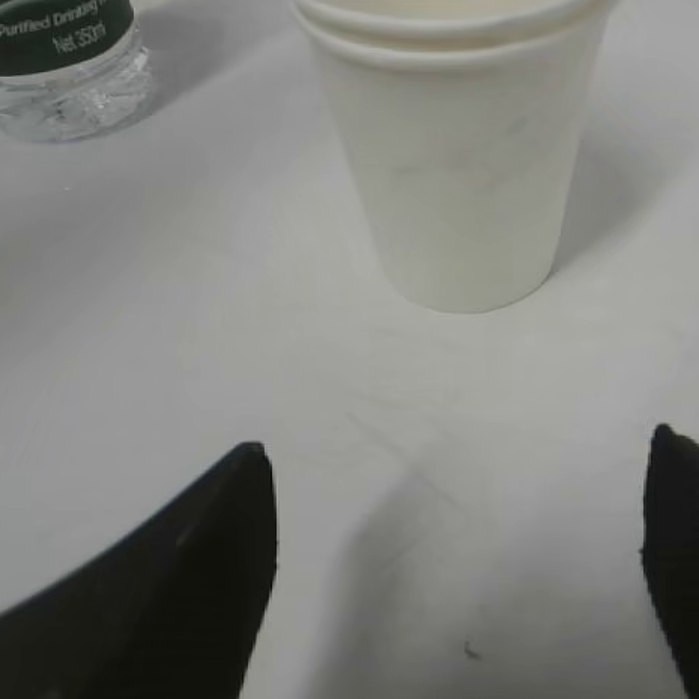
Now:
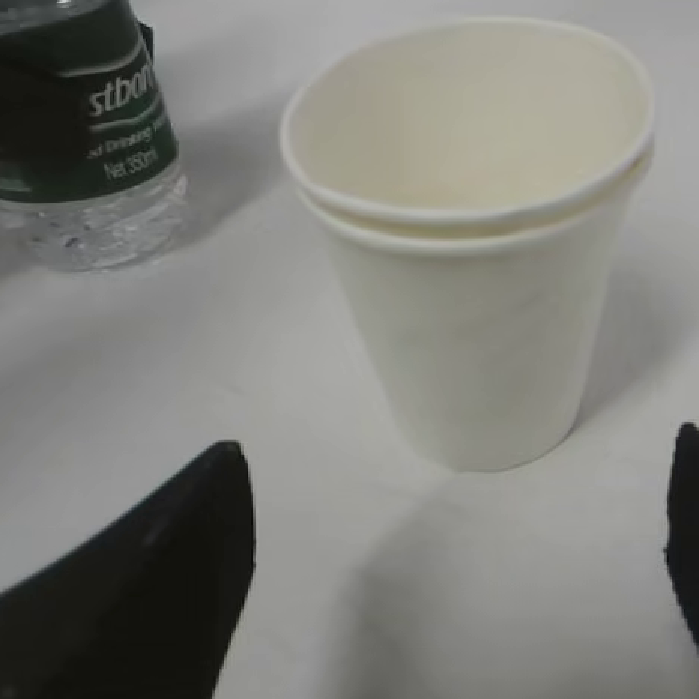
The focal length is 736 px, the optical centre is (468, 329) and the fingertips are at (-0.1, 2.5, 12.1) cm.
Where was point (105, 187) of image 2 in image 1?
[59, 60]
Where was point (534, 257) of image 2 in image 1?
[522, 74]
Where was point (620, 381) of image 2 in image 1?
[593, 233]
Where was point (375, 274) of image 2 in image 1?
[368, 97]
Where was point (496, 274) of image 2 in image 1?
[486, 92]
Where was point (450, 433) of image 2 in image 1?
[437, 274]
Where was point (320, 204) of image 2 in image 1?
[314, 19]
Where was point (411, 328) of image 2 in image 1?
[402, 158]
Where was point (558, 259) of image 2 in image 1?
[544, 78]
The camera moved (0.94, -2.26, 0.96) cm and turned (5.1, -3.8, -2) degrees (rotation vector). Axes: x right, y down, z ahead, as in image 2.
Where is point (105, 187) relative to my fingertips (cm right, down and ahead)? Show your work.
Match in image 1: (59, 60)
Lens distortion: small
Corrected for the turn = (59, 60) rotated by (-5.1, 3.8, 2) degrees = (139, 127)
Disparity in y = 127 - 187 = -60 px
Pixels from centre = 127 - 329 = -202 px
Depth = (focal length * move down - pixels from centre * move ahead) / disparity = (736 * (-2.26) - (-202) * 0.96) / (-60) = (-1663.36 - (-193.92)) / (-60) = -1469.44 / (-60) = 24.5 cm
Right of the camera: about -11.9 cm
Down from the camera: about -4.7 cm
Offset = (right, down, depth) - fingertips = (-11.9, -4.7, 24.5) - (-0.1, 2.5, 12.1) = (-11.8, -7.2, 12.4) cm
Is that point where the fingertips would close? no
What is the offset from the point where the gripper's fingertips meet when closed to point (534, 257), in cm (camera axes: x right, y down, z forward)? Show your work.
Match in image 1: (522, 74)
Lens distortion: small
Corrected for the turn = (522, 74) rotated by (-5.1, 3.8, 2) degrees = (577, 147)
Disparity in y = 147 - 257 = -110 px
Pixels from centre = 147 - 329 = -182 px
Depth = (focal length * move down - pixels from centre * move ahead) / disparity = (736 * (-2.26) - (-182) * 0.96) / (-110) = (-1663.36 - (-174.72)) / (-110) = -1488.64 / (-110) = 13.5 cm
Right of the camera = (x - centre x) * depth / focal length = (534 - 468) * 13.5 / 736 = 1.2 cm
Down from the camera = (y - centre y) * depth / focal length = (257 - 329) * 13.5 / 736 = -1.3 cm
Offset = (right, down, depth) - fingertips = (1.2, -1.3, 13.5) - (-0.1, 2.5, 12.1) = (1.3, -3.8, 1.4) cm
Is that point where the fingertips would close? no
